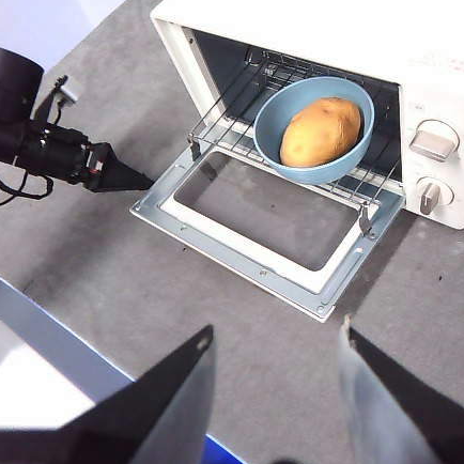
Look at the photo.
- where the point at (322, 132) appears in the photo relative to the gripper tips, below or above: above
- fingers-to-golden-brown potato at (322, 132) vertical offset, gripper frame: 0.6 cm up
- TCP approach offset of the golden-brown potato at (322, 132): 35.4 cm
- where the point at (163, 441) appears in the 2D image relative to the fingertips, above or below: below
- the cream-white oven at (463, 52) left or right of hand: right
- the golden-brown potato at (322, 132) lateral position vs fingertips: 4.3 cm to the right
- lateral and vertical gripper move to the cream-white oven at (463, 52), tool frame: 14.2 cm to the right / 7.5 cm up
